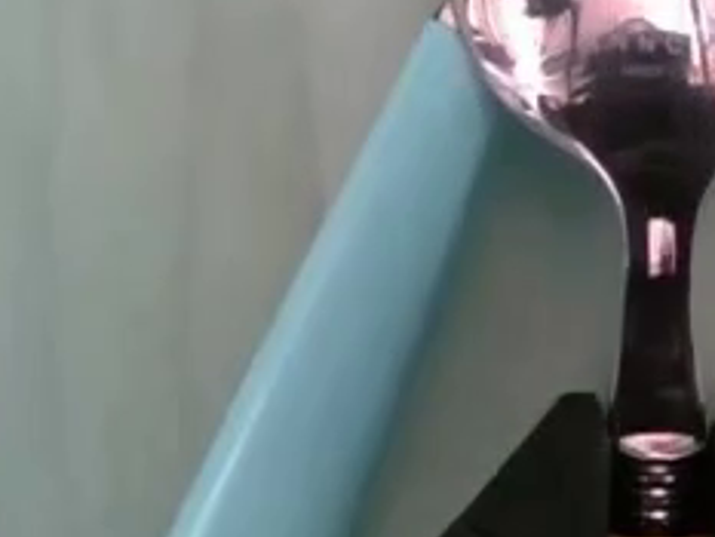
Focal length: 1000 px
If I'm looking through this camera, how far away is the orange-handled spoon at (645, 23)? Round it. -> Approx. 9 centimeters
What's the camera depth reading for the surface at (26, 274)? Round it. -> Approx. 11 centimeters
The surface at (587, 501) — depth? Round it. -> Approx. 8 centimeters
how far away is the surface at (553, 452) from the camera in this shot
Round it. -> Approx. 9 centimeters
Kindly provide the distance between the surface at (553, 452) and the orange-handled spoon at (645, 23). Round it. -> Approx. 4 centimeters
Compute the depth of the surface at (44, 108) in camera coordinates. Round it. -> Approx. 11 centimeters
